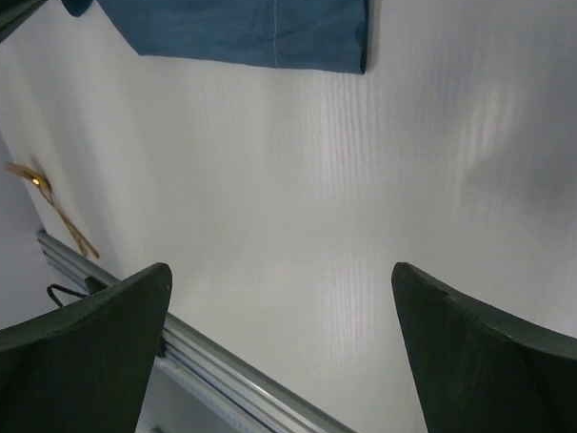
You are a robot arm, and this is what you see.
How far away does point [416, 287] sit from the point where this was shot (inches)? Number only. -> 4.9
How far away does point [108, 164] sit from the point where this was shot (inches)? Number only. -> 15.3
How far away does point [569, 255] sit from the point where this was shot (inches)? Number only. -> 6.0
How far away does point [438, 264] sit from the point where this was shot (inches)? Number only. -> 7.6
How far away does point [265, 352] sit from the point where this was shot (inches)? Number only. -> 14.0
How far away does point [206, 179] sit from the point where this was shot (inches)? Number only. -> 11.4
